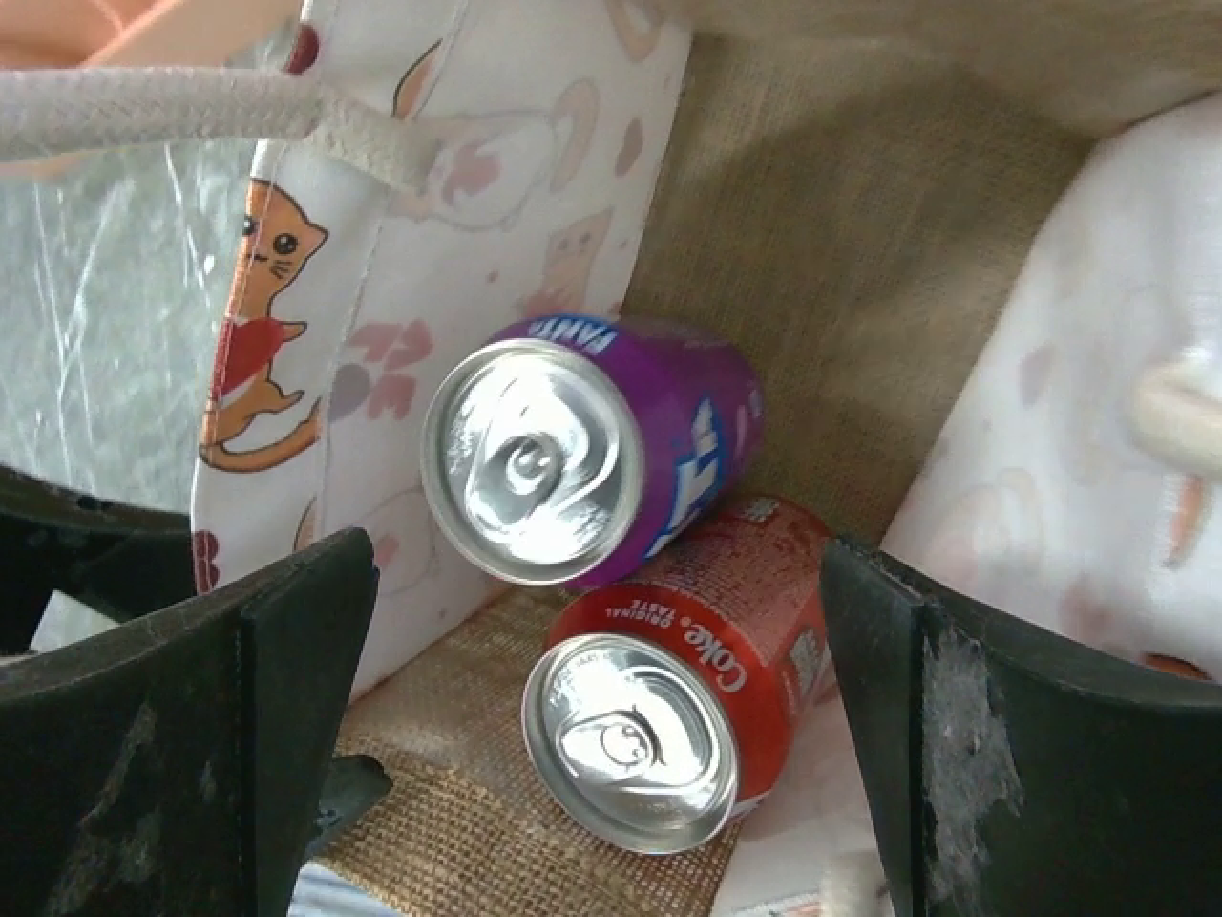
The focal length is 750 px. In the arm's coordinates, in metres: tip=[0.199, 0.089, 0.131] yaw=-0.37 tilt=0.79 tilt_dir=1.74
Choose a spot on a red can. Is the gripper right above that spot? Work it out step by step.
Red can: at (669, 692)
Going straight down, the gripper lands at: (649, 514)
Gap right in the picture ≈ 0.008 m
Gap up in the picture ≈ -0.037 m
Picture right, in the arm's axes = (cos(yaw), sin(yaw)) = (cos(-0.37), sin(-0.37)) = (0.932, -0.362)
Picture up, in the arm's axes = (-sin(yaw), cos(yaw)) = (0.362, 0.932)
Move = gap right * picture right + gap up * picture up = 0.008 * (0.932, -0.362) + (-0.037) * (0.362, 0.932) = (-0.006, -0.037) m
Target = tip + move = (0.199, 0.089) + (-0.006, -0.037) = (0.193, 0.052) m
Distance to move = sqrt((-0.006)^2 + (-0.037)^2) = 0.037 m
Lined up (within 0.02 m)? 0.037 >= 0.02, so no
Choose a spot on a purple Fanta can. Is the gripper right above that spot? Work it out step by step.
Purple Fanta can: at (583, 434)
Going straight down, the gripper lands at: (649, 514)
Gap right in the picture ≈ -0.013 m
Gap up in the picture ≈ 0.019 m
Picture right, in the arm's axes = (cos(yaw), sin(yaw)) = (cos(-0.37), sin(-0.37)) = (0.932, -0.362)
Picture up, in the arm's axes = (-sin(yaw), cos(yaw)) = (0.362, 0.932)
Move = gap right * picture right + gap up * picture up = -0.013 * (0.932, -0.362) + 0.019 * (0.362, 0.932) = (-0.005, 0.022) m
Target = tip + move = (0.199, 0.089) + (-0.005, 0.022) = (0.194, 0.111) m
Distance to move = sqrt((-0.005)^2 + 0.022^2) = 0.023 m
Lined up (within 0.02 m)? 0.023 >= 0.02, so no
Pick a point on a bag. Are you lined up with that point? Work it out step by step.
Bag: at (871, 157)
Going straight down, the gripper lands at: (649, 514)
Gap right in the picture ≈ 0.022 m
Gap up in the picture ≈ 0.087 m
Picture right, in the arm's axes = (cos(yaw), sin(yaw)) = (cos(-0.37), sin(-0.37)) = (0.932, -0.362)
Picture up, in the arm's axes = (-sin(yaw), cos(yaw)) = (0.362, 0.932)
Move = gap right * picture right + gap up * picture up = 0.022 * (0.932, -0.362) + 0.087 * (0.362, 0.932) = (0.052, 0.073) m
Target = tip + move = (0.199, 0.089) + (0.052, 0.073) = (0.251, 0.162) m
Distance to move = sqrt(0.052^2 + 0.073^2) = 0.090 m
Lined up (within 0.02 m)? 0.090 >= 0.02, so no
